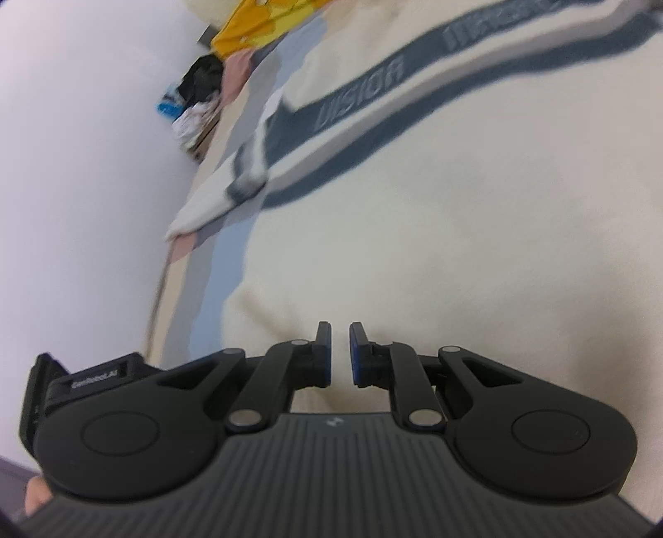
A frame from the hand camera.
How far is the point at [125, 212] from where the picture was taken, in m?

1.146m

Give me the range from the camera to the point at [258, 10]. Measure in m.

0.834m

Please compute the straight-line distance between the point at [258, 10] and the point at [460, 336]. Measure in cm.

122.2cm

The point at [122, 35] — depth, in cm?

102.5cm

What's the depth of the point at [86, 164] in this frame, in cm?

101.7cm

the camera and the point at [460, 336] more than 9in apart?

no

